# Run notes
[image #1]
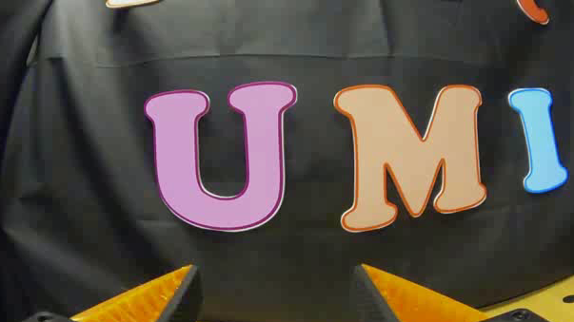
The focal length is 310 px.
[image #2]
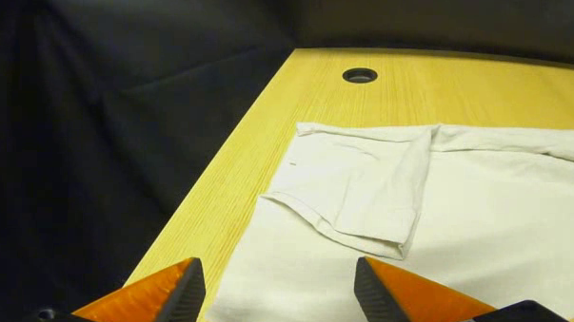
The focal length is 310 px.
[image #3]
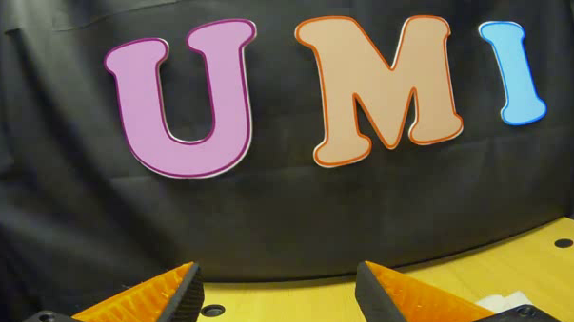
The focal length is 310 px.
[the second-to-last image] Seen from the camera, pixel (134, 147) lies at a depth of 62 cm.
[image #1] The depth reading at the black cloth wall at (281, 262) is 57 cm.
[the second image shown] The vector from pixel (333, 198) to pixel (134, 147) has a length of 54 cm.
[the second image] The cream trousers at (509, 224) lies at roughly 18 cm from the camera.
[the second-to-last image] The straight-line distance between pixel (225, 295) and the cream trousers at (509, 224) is 21 cm.
